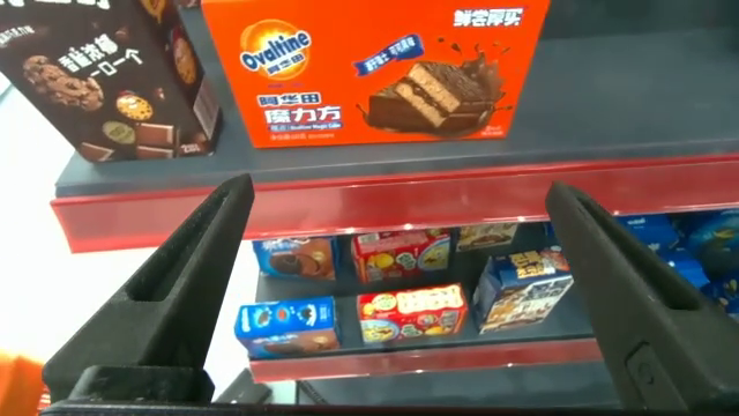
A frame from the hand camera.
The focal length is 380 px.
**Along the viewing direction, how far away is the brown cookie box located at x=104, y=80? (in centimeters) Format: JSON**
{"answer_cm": 20.4}

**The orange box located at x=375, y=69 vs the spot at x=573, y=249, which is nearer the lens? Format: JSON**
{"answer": "spot at x=573, y=249"}

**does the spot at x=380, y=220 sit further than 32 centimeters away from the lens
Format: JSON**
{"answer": false}

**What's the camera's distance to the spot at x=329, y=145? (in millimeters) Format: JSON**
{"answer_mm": 257}

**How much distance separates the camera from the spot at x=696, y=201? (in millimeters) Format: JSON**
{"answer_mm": 261}

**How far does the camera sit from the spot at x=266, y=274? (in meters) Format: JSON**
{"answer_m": 0.646}

